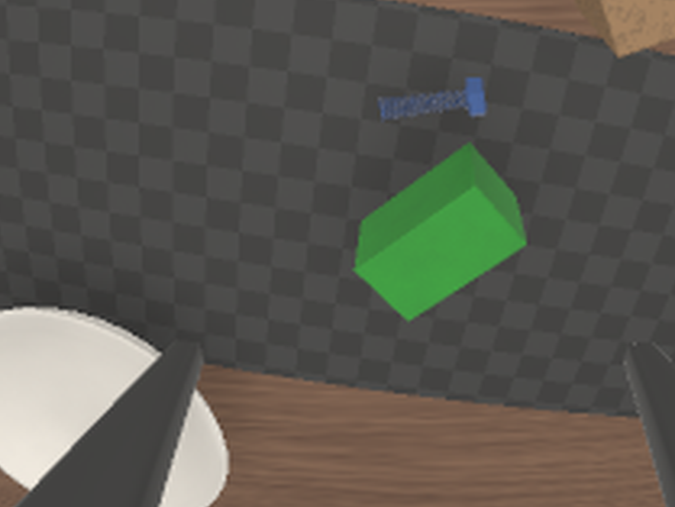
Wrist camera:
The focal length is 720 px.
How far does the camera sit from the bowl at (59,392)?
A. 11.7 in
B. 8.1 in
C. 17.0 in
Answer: C
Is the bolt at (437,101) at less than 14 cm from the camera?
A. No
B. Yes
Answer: A
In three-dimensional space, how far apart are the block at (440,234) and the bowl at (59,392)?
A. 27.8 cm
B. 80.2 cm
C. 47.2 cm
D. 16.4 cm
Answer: A
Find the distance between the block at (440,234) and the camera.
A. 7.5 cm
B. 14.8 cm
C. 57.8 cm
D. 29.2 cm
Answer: D
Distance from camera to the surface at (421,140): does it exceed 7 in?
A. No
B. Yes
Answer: B
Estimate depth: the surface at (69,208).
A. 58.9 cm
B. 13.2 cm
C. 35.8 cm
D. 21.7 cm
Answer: C
